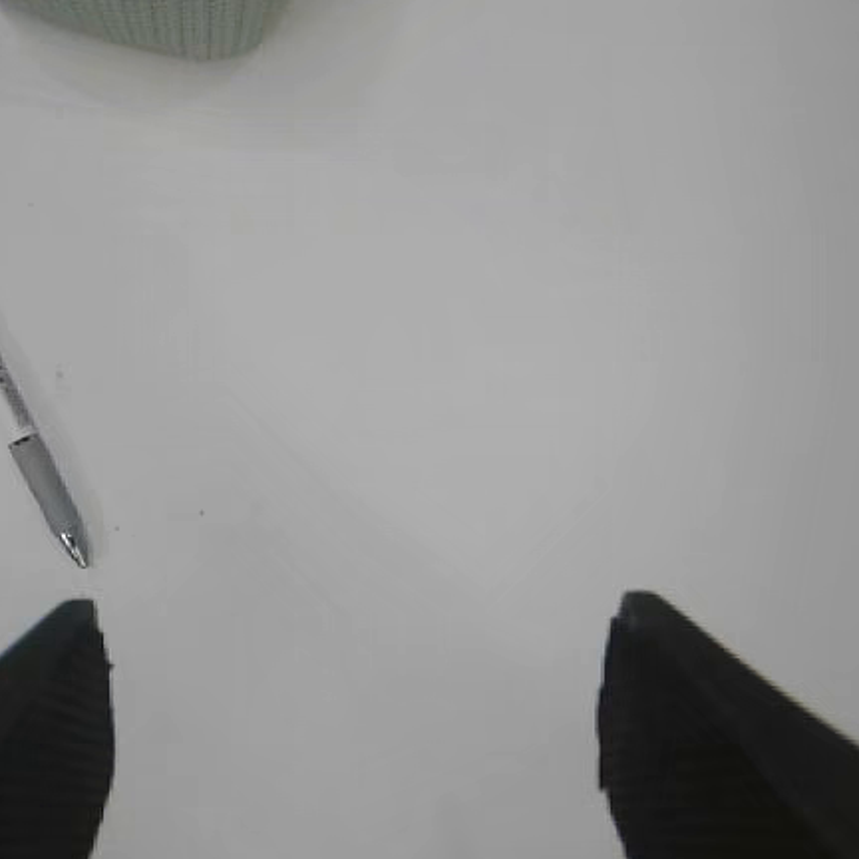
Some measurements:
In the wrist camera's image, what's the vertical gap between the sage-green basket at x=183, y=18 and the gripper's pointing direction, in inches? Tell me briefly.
Approximately 2.3 inches up.
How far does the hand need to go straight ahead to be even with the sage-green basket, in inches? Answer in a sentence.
That'd be 12.0 inches.
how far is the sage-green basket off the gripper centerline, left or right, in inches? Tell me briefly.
2.3 inches to the left.
